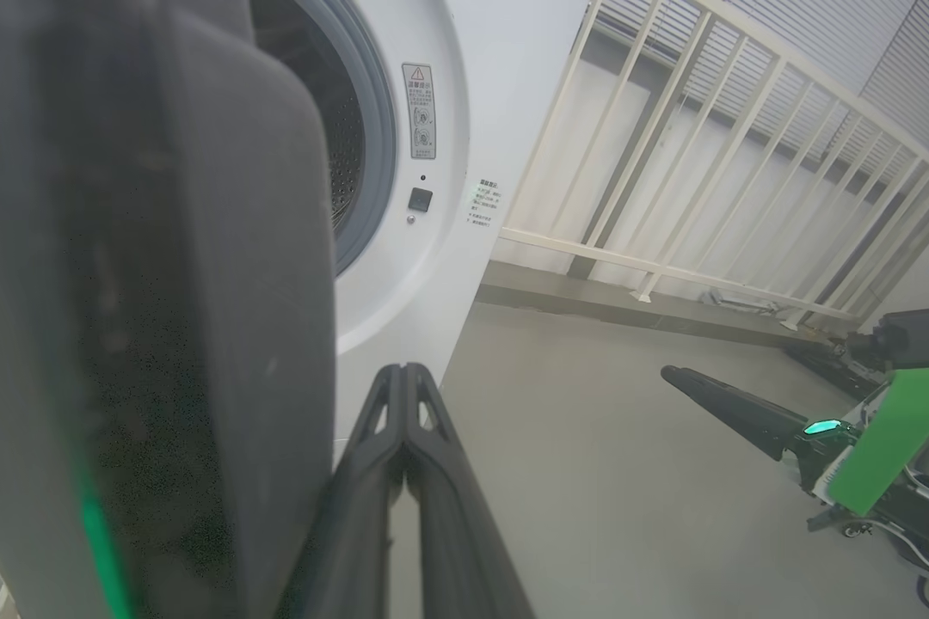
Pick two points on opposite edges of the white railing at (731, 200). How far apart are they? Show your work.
Physical size: about 71.7 cm
Opposite edges: (694, 284), (798, 52)
Apparent size = sqrt((798 - 694)^2 + (284 - 52)^2) = 254 px
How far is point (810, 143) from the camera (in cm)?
125.9
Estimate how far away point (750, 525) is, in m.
0.795
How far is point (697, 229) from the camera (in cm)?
137.4
